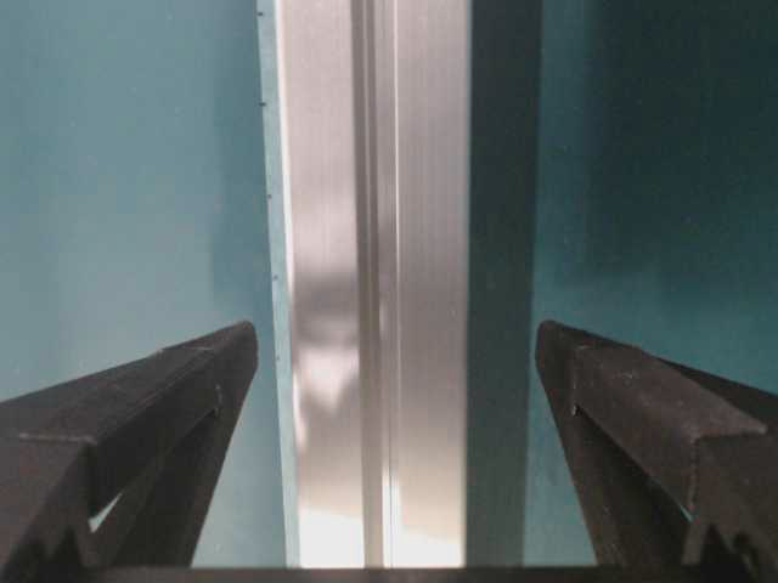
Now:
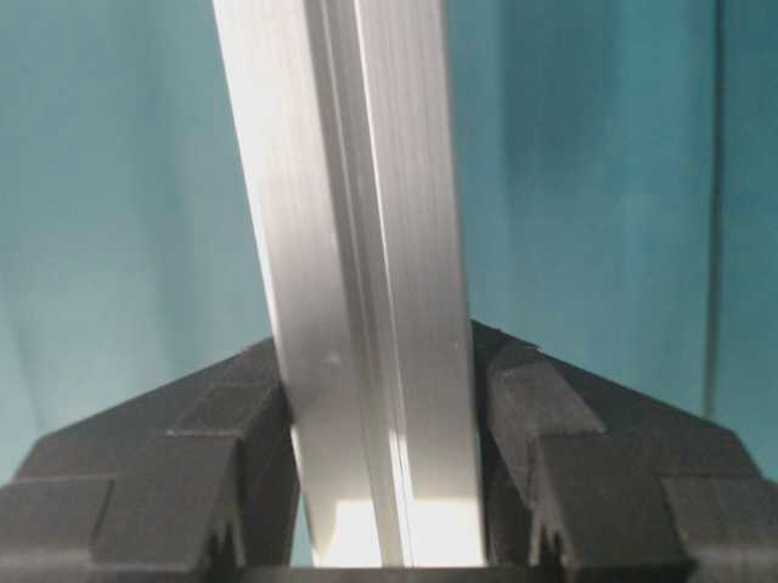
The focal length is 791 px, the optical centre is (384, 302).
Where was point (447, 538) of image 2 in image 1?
out of view
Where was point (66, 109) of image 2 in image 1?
out of view
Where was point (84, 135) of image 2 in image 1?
out of view
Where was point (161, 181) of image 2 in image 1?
[34, 309]
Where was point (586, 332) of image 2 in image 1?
out of view
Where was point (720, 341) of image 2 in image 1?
out of view
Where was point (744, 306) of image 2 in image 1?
out of view
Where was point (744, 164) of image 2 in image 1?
out of view
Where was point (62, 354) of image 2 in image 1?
out of view
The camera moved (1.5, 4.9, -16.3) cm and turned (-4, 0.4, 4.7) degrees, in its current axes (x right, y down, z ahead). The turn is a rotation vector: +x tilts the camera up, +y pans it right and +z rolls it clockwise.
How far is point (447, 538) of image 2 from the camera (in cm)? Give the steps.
In image 1: out of view, so can't triangulate
Depth by eye ≈ 12.5 cm
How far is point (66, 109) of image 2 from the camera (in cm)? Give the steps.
In image 1: out of view, so can't triangulate
Depth by eye ≈ 33.4 cm
